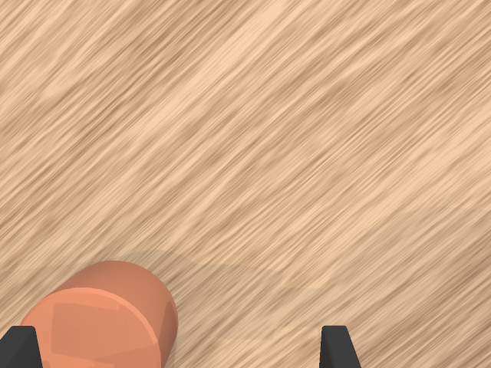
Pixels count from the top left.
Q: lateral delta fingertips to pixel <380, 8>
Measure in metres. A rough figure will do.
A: right by 0.07 metres
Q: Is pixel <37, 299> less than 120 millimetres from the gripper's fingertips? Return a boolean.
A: true
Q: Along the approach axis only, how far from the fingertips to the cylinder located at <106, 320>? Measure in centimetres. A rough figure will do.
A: 1 centimetre
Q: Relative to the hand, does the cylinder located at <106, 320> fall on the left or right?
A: left
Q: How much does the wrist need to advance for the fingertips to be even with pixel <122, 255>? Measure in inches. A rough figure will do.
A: 2 inches
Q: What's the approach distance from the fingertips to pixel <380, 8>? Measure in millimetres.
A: 61 millimetres
